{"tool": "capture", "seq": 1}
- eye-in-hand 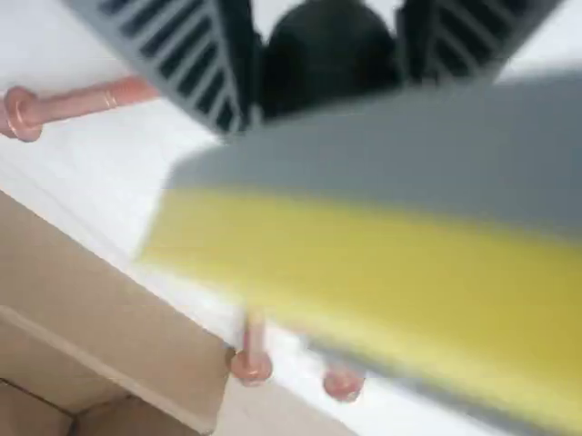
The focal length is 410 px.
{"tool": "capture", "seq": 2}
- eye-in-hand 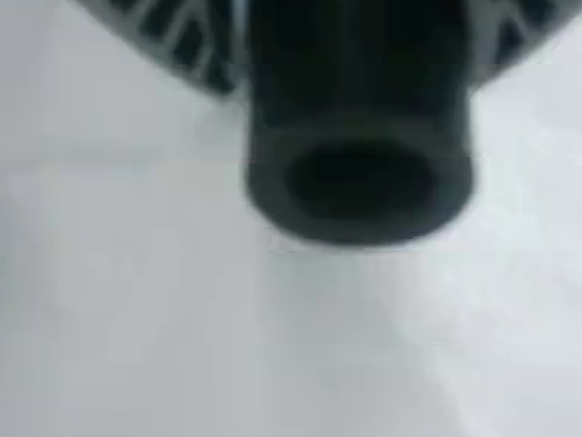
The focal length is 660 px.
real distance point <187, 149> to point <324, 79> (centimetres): 7
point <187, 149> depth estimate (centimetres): 15
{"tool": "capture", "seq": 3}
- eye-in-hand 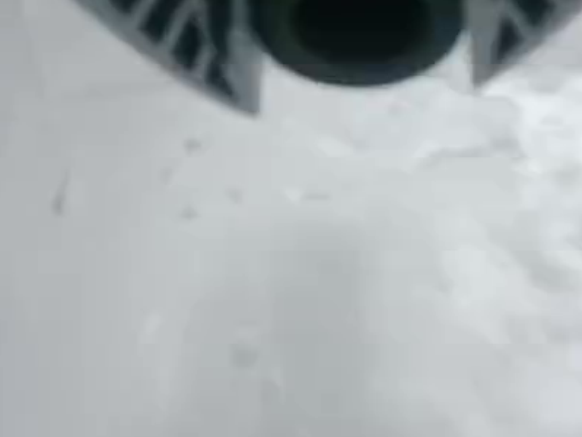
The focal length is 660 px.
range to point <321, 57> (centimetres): 10
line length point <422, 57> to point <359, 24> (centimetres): 1
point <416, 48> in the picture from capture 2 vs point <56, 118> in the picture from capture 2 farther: point <56, 118> in the picture from capture 2
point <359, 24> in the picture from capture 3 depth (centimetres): 10
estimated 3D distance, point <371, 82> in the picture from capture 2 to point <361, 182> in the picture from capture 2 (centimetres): 2
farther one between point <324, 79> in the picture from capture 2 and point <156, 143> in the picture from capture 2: point <156, 143> in the picture from capture 2
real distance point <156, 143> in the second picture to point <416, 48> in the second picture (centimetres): 8
